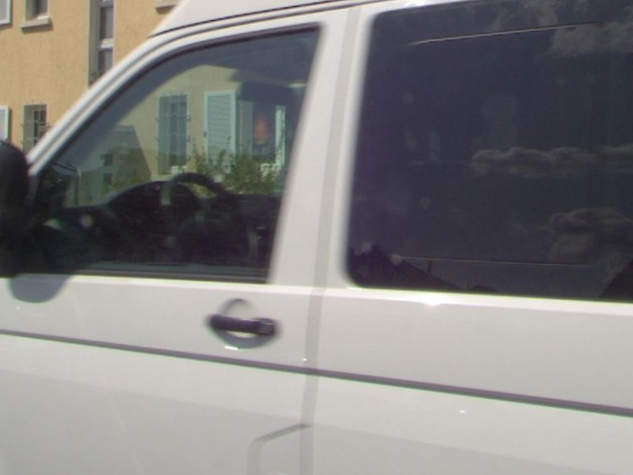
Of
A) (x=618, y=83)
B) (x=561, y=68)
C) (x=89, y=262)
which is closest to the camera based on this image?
(x=618, y=83)

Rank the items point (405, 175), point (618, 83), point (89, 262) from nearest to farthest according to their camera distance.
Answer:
point (618, 83), point (405, 175), point (89, 262)

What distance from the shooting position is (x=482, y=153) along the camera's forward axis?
1.72 metres

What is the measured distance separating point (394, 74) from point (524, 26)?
0.93 feet

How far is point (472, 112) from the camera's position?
1.74 meters

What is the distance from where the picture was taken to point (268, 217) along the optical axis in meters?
1.86

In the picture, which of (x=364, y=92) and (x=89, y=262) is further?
(x=89, y=262)

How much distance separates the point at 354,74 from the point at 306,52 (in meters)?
0.24

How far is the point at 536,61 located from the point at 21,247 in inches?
58.1

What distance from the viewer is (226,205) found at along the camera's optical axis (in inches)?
102

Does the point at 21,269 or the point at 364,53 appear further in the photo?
the point at 21,269

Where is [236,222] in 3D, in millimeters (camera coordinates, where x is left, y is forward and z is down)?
(242, 2500, -47)

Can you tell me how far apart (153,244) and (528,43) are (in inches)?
60.8

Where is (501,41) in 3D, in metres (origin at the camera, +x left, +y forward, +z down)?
(-0.38, 1.65, -0.39)

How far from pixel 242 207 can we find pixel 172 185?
26cm

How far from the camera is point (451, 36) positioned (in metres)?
1.74

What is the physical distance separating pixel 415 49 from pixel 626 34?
45 centimetres

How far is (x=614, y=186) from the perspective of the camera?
1.50 metres

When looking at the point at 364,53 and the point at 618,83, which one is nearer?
the point at 618,83

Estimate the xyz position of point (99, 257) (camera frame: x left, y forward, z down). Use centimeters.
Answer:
(61, 234, 5)

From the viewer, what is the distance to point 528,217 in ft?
5.23

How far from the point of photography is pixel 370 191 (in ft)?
5.87

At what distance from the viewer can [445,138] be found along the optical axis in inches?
65.8
